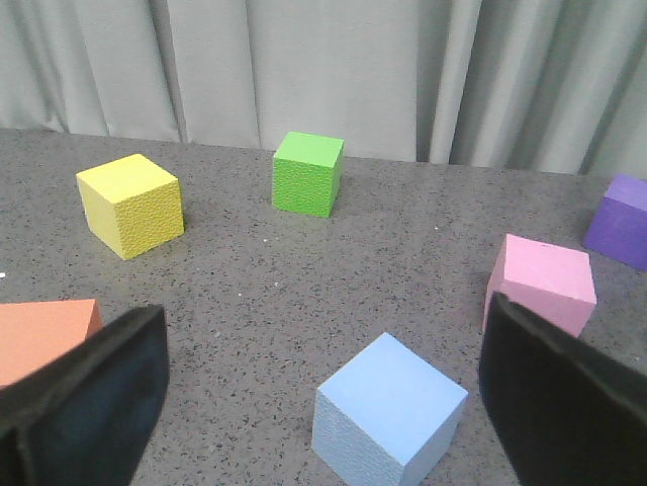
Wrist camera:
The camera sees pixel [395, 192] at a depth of 558 millimetres.
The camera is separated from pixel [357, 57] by 551 millimetres.
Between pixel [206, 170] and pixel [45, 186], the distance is 162 millimetres.
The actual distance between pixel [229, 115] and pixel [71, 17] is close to 197 millimetres.
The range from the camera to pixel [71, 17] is 548 millimetres.
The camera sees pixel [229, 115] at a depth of 589 millimetres.
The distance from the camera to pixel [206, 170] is 565 millimetres.
